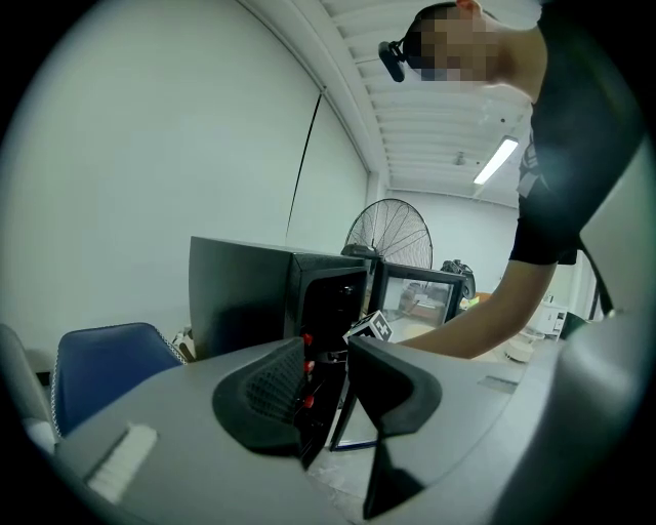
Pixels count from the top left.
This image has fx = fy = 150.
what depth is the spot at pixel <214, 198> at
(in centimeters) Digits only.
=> 59.6
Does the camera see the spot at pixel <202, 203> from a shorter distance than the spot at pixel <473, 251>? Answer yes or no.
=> Yes
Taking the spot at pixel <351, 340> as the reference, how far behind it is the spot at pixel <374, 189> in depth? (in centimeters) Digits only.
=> 237.3
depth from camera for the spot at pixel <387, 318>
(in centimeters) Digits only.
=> 47.4
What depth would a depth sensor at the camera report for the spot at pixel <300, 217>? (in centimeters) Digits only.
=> 118.3
